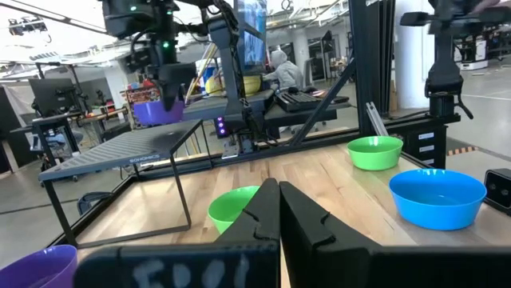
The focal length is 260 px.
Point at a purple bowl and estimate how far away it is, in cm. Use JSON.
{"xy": [156, 110], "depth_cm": 55.5}
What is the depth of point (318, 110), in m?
0.75
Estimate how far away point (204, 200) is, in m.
0.57
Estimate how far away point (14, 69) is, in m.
4.04
